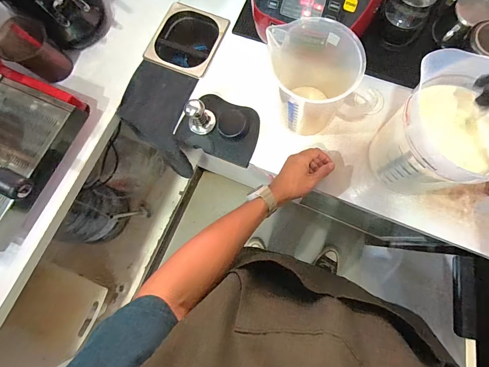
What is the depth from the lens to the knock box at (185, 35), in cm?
79.3
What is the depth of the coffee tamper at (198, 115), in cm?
62.6
